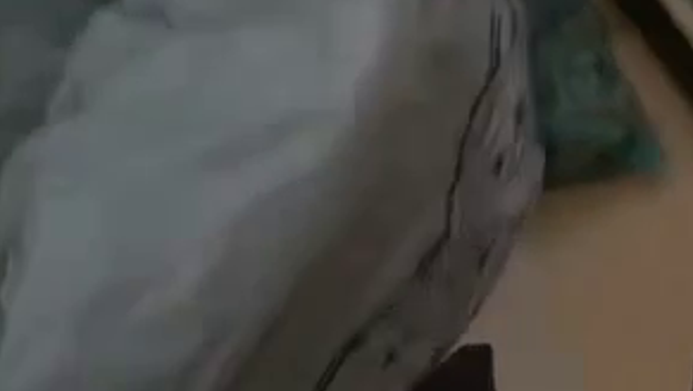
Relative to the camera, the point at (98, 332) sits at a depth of 12.7 cm.
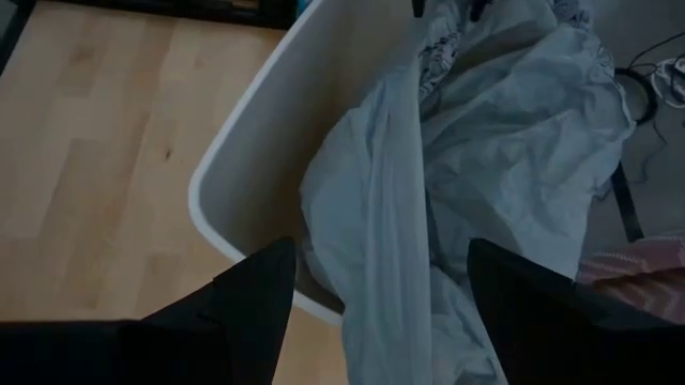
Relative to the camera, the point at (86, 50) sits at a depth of 50.2 cm.
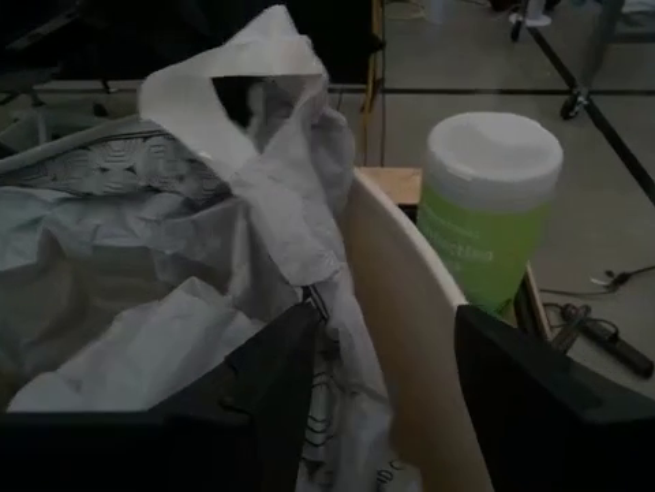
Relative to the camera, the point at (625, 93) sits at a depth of 227.1 cm.
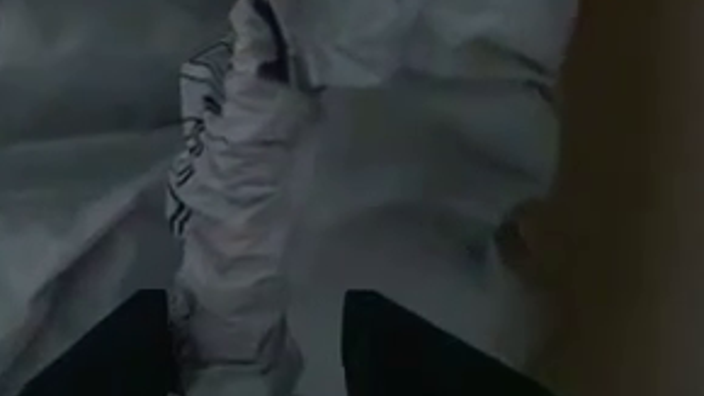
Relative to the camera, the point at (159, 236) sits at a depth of 15.0 cm.
